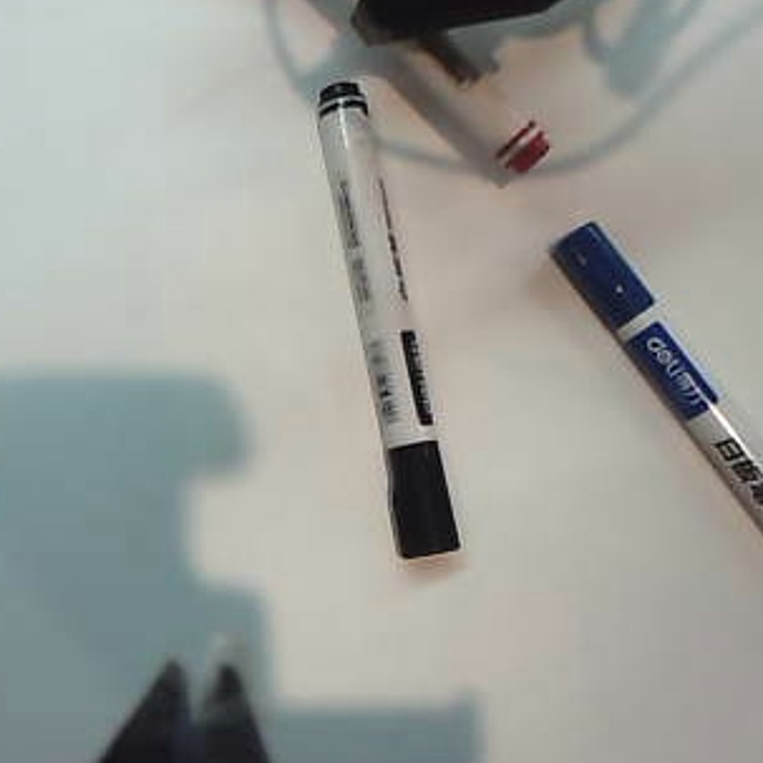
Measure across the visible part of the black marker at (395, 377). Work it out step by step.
Physical size ≈ 14.4 cm
Endpoints: (337, 84), (431, 558)
Size in pixels = sqrt((431 - 337)^2 + (558 - 84)^2) = 483 px
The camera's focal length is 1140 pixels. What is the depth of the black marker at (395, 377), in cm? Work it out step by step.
Depth = focal length * physical size / size in pixels = 1140 * 14.4 / 483 = 34.0 cm
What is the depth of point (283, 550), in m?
0.330
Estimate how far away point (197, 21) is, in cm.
37.3
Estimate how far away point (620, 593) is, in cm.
33.0
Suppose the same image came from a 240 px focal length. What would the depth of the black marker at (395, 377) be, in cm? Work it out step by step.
Depth = focal length * physical size / size in pixels = 240 * 14.4 / 483 = 7.2 cm
